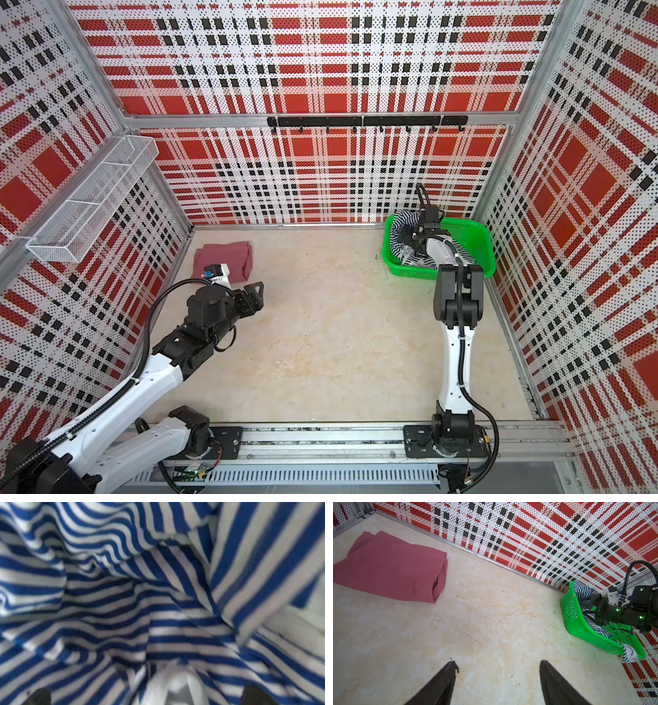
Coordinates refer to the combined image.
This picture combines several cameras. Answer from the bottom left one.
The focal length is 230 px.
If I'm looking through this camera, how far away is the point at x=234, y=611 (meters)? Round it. Approx. 0.09 m.
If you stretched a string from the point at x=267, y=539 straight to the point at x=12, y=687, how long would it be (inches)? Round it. Approx. 5 in.
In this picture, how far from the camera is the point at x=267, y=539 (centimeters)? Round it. Approx. 7 cm.
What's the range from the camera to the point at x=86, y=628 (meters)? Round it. Approx. 0.12 m.
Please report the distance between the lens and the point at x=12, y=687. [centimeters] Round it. Approx. 10 cm.
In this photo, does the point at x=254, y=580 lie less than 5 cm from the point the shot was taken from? Nope.
